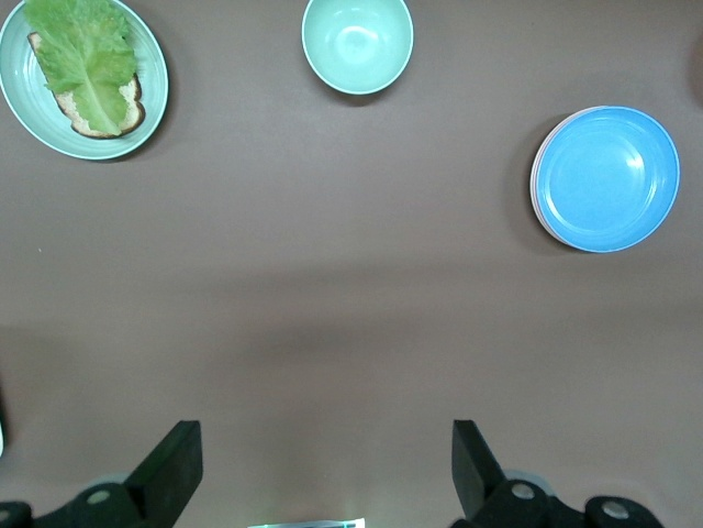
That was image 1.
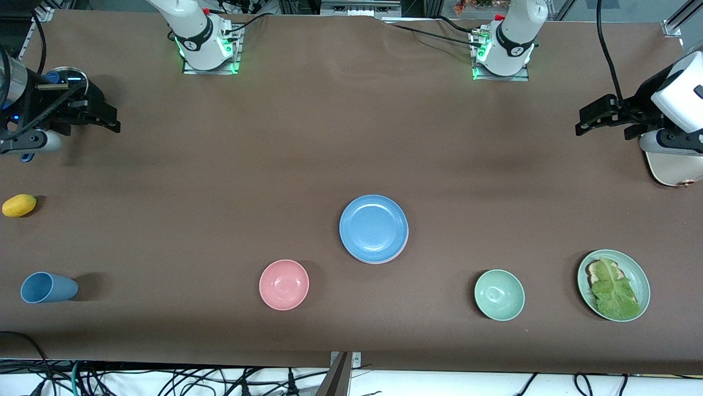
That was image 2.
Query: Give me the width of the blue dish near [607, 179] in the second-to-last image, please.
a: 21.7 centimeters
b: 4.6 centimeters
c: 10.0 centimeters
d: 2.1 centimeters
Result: a
